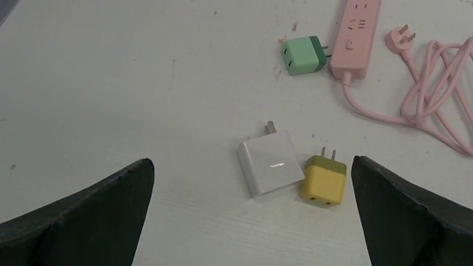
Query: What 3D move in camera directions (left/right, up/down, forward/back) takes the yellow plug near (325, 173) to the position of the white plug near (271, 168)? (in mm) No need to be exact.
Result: Left: 56 mm, up: 8 mm, back: 14 mm.
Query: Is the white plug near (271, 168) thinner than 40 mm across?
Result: Nope.
